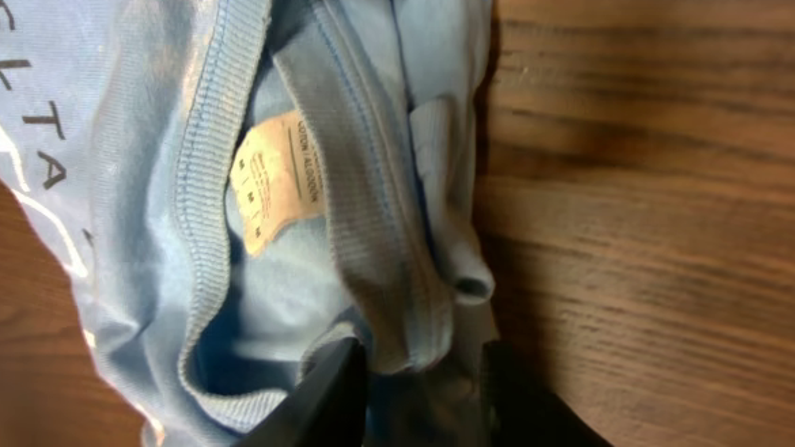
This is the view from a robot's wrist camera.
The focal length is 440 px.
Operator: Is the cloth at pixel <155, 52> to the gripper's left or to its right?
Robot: left
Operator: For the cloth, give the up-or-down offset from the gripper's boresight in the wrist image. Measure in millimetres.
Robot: up 58 millimetres
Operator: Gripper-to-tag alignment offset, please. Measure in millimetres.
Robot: left 37 millimetres; up 29 millimetres
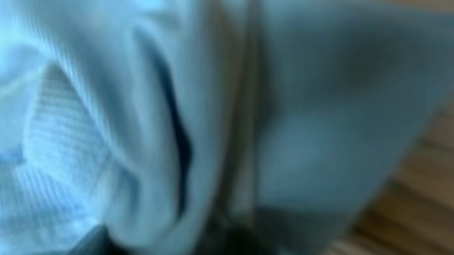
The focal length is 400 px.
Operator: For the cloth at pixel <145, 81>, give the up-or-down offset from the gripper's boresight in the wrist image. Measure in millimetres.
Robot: up 35 millimetres
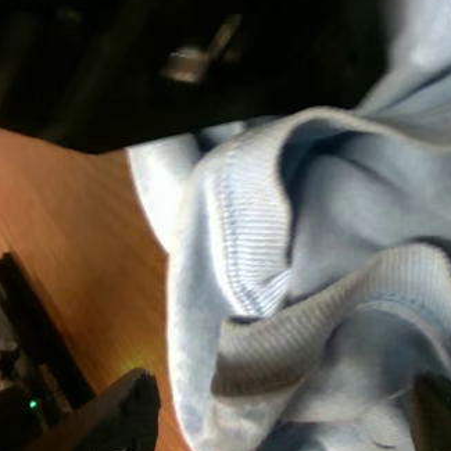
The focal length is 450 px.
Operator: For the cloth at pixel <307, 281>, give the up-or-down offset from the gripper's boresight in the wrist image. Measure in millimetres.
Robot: up 14 millimetres
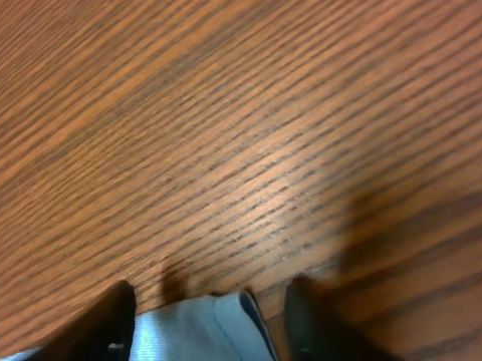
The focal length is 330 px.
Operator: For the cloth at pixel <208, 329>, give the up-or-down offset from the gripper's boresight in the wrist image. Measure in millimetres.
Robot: down 16 millimetres
